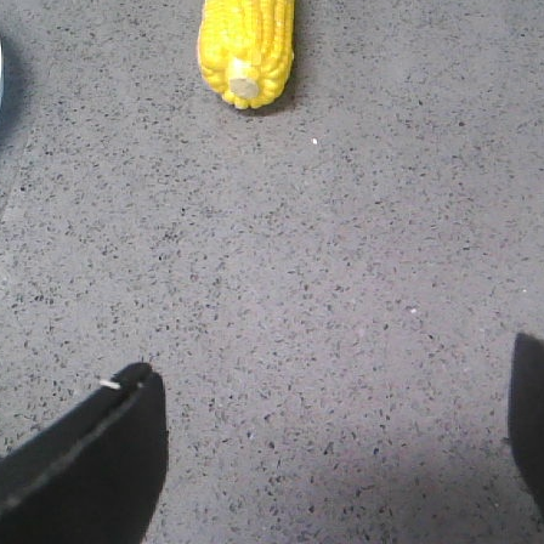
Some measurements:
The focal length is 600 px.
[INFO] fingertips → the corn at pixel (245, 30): 23.9 cm
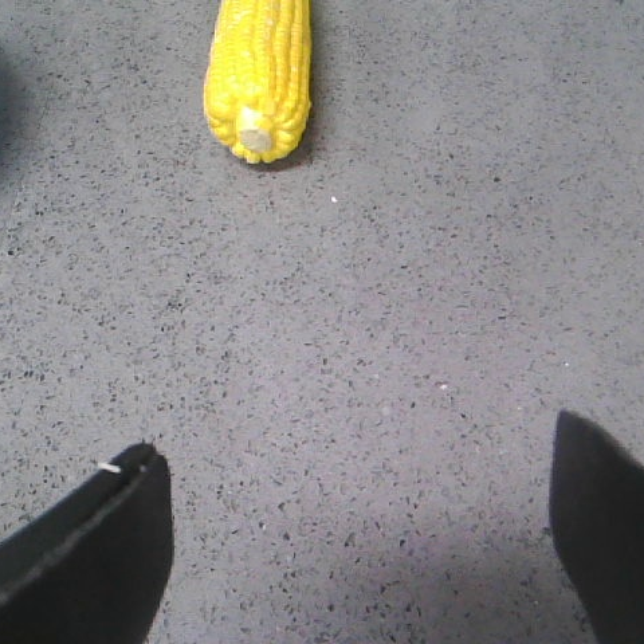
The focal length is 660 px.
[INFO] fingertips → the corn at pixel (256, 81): 23.6 cm
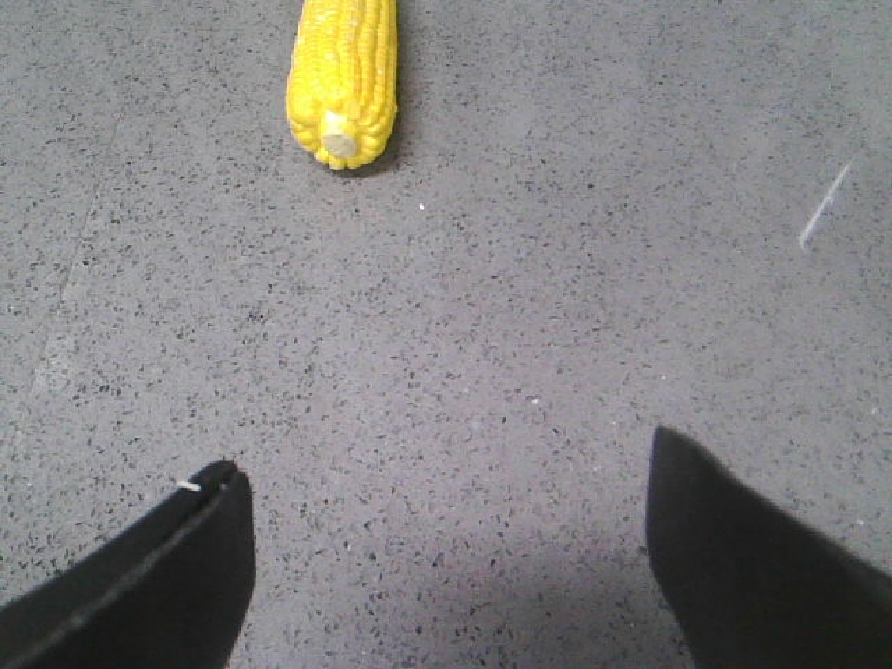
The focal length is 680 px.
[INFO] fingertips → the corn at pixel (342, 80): 23.9 cm
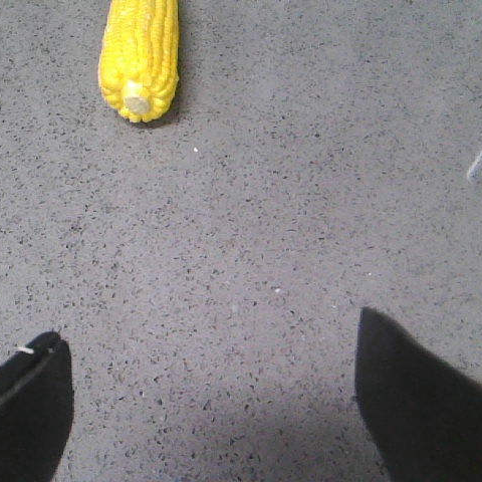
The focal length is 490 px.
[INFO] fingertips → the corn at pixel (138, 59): 23.6 cm
